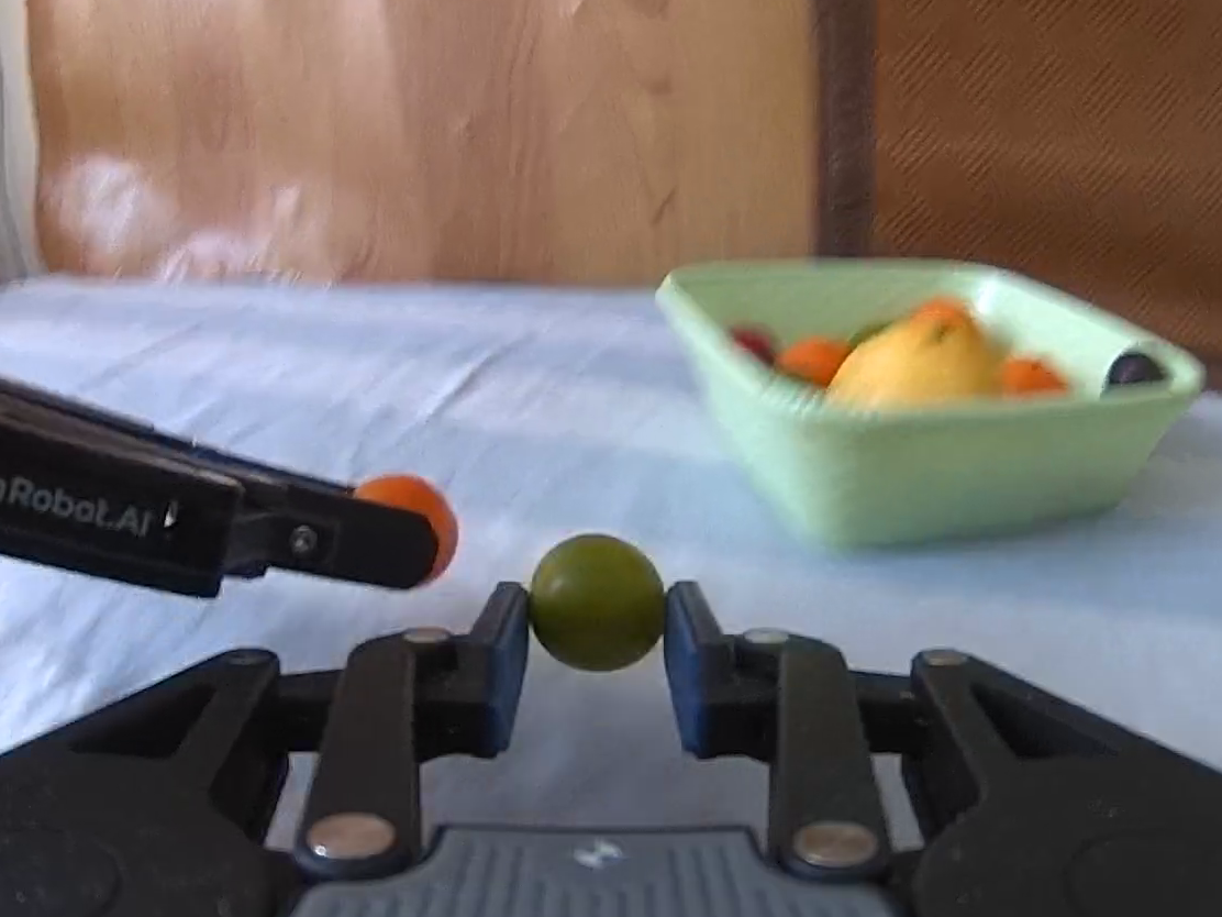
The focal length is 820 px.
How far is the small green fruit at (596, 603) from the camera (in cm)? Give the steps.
Physical span ≈ 2.4 cm
Edge pixels: (596, 534), (596, 671)
Span in the image = 671 - 534 = 137 px
Distance from the camera = focal length × physical span / span in the image = 820 × 2.4 / 137 = 14.4 cm
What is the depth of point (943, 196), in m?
0.457
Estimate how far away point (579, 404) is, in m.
0.354
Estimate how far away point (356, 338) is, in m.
0.462
